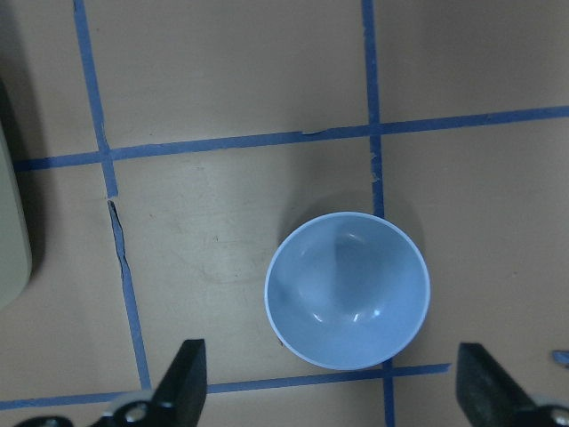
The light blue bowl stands 5.6 centimetres high.
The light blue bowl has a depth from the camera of 38.7 centimetres.
